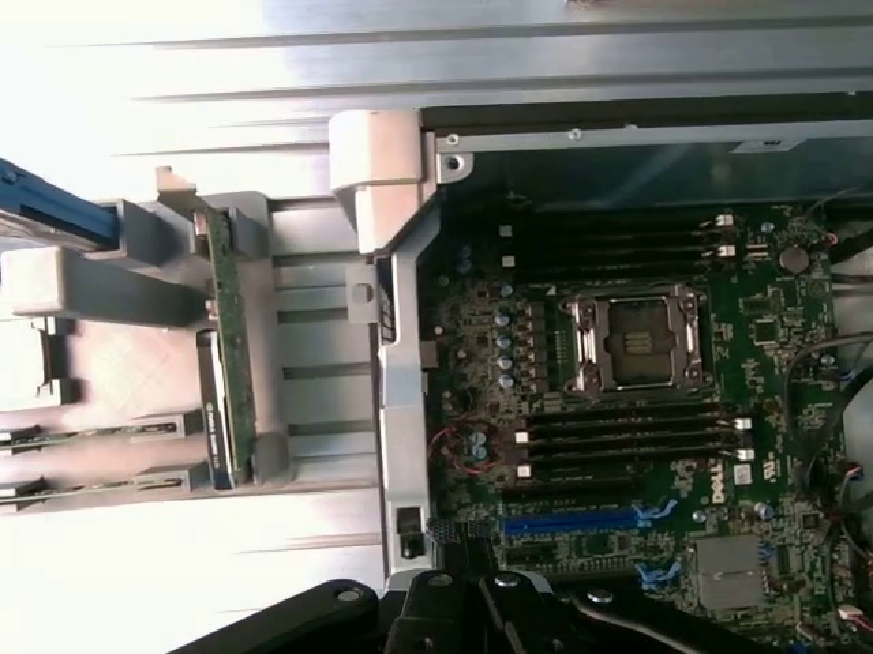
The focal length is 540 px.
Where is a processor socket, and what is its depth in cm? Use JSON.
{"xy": [637, 337], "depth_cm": 36.5}
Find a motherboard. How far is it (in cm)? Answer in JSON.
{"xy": [607, 353], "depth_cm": 36.2}
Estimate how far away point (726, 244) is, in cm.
35.9
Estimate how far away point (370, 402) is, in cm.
38.0
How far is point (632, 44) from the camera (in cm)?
39.6
